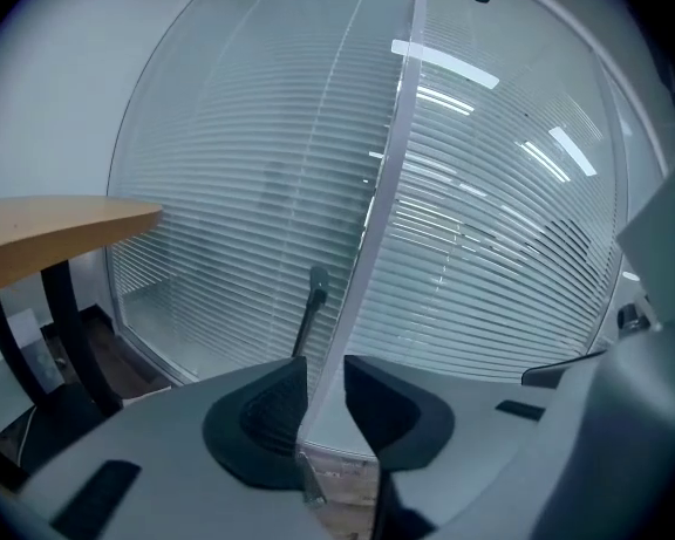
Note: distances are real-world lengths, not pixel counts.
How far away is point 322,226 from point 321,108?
262 millimetres

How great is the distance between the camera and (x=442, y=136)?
0.917 ft

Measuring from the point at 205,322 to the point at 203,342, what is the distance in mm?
88

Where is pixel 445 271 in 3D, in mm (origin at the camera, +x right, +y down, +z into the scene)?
(223, 2, 334)

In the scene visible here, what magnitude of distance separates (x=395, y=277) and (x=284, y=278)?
23.9cm

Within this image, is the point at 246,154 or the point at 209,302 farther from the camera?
the point at 209,302

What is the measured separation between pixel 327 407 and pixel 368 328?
0.303 metres

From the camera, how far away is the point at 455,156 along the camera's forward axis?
0.935 feet

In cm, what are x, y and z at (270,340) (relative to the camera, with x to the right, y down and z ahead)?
(-17.4, 18.4, 42.4)

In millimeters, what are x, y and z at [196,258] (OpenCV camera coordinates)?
(-386, -32, 403)

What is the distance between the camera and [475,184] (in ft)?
0.953

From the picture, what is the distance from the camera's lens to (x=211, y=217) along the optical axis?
14.74 inches

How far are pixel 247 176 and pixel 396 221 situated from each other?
13.33 inches

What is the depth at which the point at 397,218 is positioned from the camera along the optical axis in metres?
0.326

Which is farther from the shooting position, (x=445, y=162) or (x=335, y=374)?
(x=335, y=374)

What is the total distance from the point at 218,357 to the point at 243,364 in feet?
0.317

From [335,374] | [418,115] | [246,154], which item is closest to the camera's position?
[418,115]

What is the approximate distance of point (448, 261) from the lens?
33.0 centimetres

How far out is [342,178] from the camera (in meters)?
0.327

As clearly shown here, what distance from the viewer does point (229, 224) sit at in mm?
373

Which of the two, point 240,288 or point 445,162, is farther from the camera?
point 240,288

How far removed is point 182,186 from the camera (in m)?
0.365

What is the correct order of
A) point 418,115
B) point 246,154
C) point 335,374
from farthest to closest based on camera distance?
point 335,374 → point 246,154 → point 418,115
